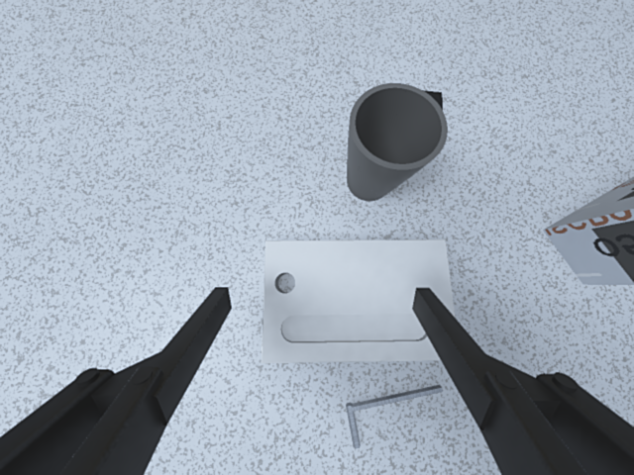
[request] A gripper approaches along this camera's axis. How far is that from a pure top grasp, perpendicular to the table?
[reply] 12°
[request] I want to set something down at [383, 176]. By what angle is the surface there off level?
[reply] 84°
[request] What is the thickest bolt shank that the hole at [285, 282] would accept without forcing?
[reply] 12 mm
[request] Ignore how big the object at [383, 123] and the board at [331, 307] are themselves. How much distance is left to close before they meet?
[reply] 28 mm
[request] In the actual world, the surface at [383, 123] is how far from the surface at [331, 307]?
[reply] 111 mm
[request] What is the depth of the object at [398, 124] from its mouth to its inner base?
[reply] 53 mm
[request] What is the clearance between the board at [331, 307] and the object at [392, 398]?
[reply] 17 mm
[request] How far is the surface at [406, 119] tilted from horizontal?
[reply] 84°
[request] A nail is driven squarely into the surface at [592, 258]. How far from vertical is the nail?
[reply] 90°
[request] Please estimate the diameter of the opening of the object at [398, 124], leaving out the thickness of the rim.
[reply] 41 mm
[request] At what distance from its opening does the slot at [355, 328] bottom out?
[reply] 3 mm
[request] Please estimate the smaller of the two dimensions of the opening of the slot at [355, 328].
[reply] 15 mm
